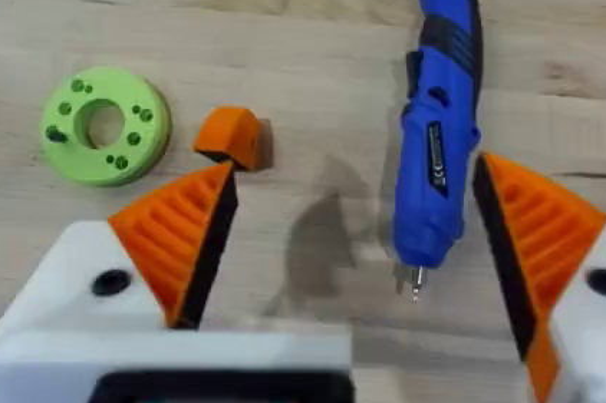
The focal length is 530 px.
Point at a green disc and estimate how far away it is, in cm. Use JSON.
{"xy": [105, 165], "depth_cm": 37.7}
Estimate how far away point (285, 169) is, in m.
0.39
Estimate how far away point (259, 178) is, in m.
0.39
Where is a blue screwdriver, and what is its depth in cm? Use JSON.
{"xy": [441, 132], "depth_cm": 35.2}
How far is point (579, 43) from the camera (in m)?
0.41
